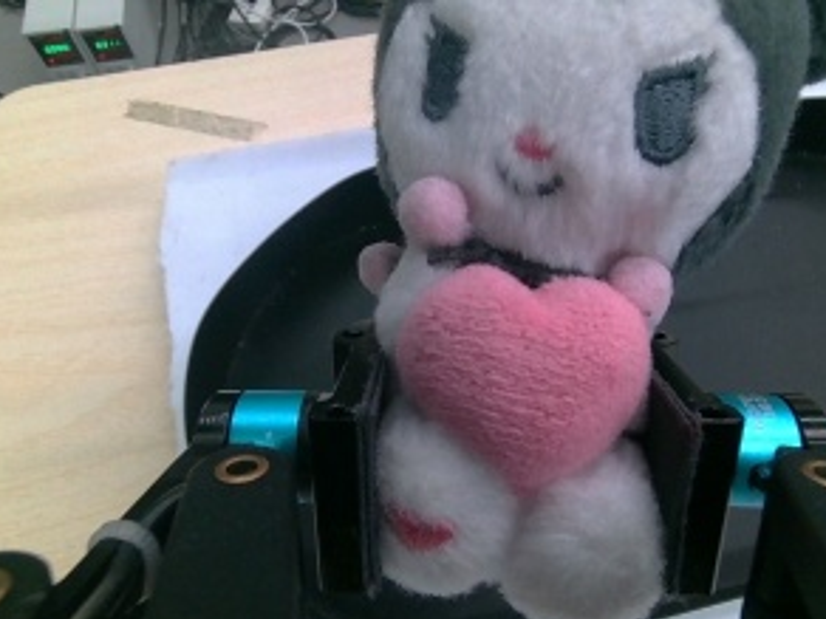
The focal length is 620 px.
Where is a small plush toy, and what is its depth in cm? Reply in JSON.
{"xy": [547, 298], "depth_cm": 8.2}
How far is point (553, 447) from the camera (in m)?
0.08
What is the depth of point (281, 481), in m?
0.07
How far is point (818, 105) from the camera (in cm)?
23.1
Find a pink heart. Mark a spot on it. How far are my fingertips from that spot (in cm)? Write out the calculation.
Where the fingertips would meet: pixel (491, 379), depth ≈ 11.4 cm
Pink heart: pixel (524, 366), depth ≈ 7.7 cm
Ahead = object depth - fingertip depth = 7.7 - 11.4 = -3.7 cm
Right of the fingertips ≈ 0.1 cm
Down from the fingertips ≈ -0.4 cm
Straight-line distance = √(ahead² + right² + down²) = √((-3.7)² + 0.1² + (-0.4)²) = 3.7 cm
